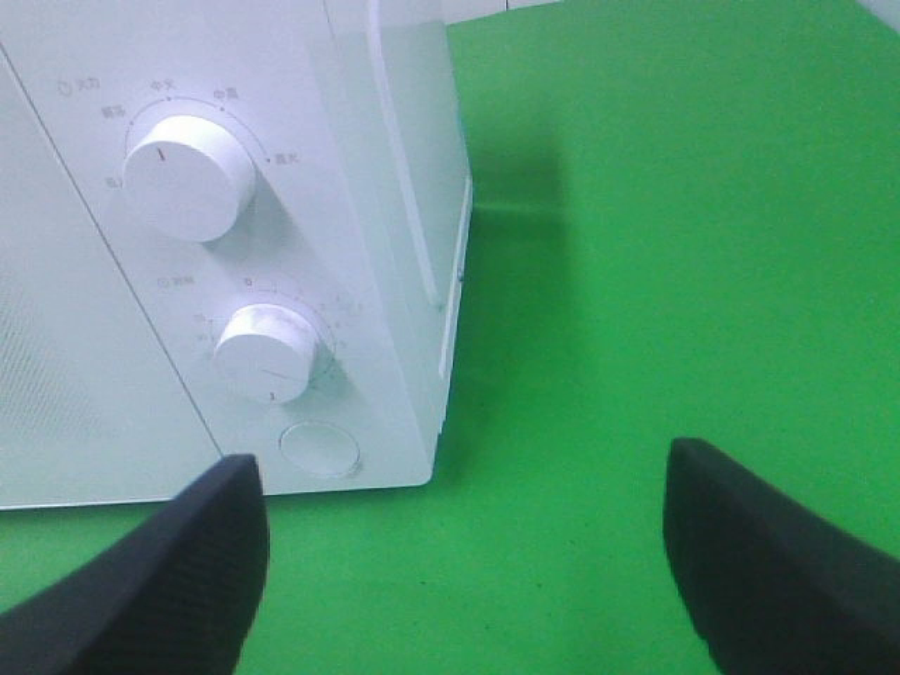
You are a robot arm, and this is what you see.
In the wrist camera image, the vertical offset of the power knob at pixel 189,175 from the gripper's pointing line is 3 centimetres up.
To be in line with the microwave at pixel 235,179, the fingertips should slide 6 centimetres to the left.
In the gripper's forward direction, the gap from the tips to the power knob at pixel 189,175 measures 12 centimetres.
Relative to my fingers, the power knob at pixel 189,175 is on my left.
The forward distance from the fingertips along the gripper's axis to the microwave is 12 centimetres.
